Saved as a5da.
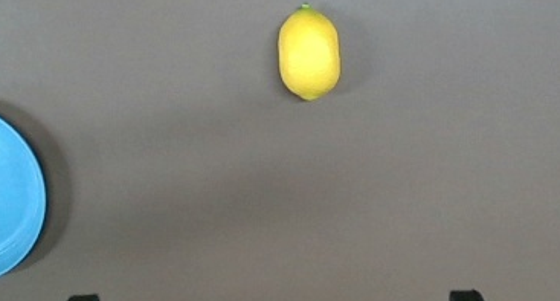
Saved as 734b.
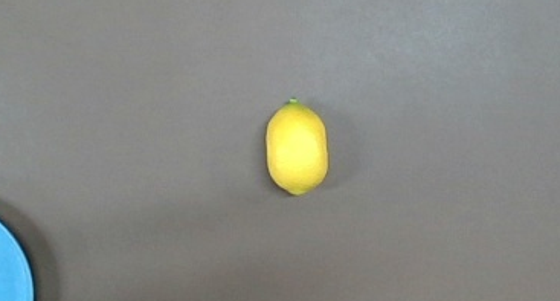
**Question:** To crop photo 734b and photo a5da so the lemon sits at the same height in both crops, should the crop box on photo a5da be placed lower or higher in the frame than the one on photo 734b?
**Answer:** higher

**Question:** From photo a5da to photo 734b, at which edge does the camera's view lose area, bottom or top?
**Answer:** bottom

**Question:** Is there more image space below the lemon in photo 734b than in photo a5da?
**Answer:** no

